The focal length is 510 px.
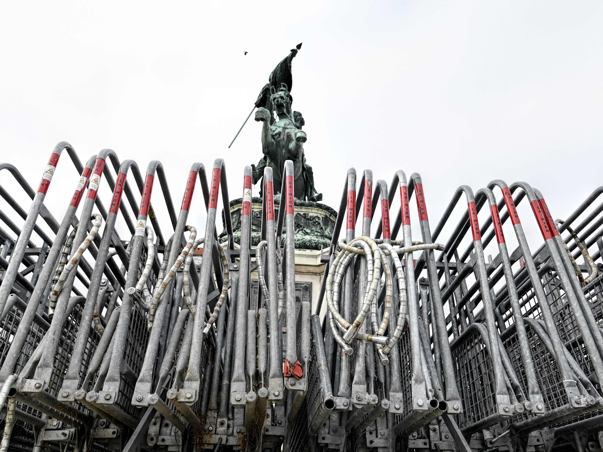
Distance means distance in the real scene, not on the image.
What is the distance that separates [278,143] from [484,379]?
874cm

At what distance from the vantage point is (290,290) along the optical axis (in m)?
4.05

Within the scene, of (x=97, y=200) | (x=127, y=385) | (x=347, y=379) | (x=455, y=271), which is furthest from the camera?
(x=455, y=271)

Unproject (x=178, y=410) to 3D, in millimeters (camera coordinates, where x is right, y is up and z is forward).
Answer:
(-899, -1351, 3732)

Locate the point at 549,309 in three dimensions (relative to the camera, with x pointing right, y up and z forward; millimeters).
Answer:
(1994, -671, 4098)

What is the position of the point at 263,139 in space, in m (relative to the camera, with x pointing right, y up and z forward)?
(-0.89, 2.02, 11.95)

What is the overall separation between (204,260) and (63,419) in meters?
1.62

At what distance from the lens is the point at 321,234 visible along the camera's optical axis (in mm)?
10305

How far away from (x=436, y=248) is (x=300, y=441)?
242cm

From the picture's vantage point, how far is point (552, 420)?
382cm

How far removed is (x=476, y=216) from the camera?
191 inches

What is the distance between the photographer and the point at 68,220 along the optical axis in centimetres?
418

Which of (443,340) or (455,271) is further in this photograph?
(455,271)

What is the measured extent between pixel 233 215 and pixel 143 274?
679 centimetres

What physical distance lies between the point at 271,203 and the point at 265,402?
186 cm

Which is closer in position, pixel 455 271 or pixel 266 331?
pixel 266 331

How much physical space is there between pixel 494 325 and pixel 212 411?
8.07 feet

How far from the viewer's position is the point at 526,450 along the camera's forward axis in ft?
14.1

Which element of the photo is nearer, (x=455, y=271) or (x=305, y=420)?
(x=305, y=420)

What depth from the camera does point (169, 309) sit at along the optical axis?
4844 mm

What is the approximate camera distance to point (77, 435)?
13.9 ft

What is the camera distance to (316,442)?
4340 millimetres

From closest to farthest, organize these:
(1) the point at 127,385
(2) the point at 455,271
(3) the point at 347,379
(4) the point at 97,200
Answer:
(3) the point at 347,379, (1) the point at 127,385, (4) the point at 97,200, (2) the point at 455,271
